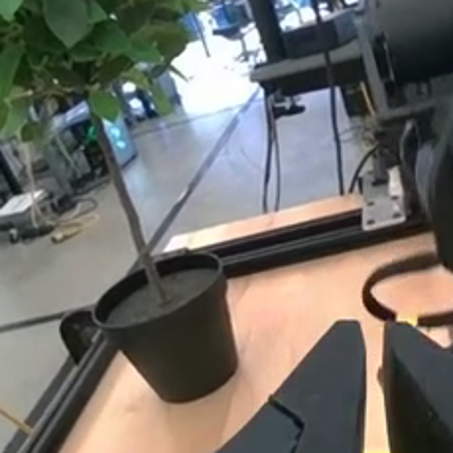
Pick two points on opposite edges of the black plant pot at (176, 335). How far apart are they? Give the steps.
Real size ≈ 9.7 cm
Opposite edges: (132, 362), (225, 292)
Apparent size = sqrt((225 - 132)^2 + (362 - 292)^2) = 116 px
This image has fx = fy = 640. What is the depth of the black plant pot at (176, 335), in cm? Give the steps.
Depth = focal length * real size / apparent size = 640 * 9.7 / 116 = 53.5 cm
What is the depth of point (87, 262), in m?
3.564
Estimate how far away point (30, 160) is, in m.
4.794
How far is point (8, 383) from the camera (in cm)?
259.4
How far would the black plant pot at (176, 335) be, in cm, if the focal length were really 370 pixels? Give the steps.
Depth = focal length * real size / apparent size = 370 * 9.7 / 116 = 30.9 cm
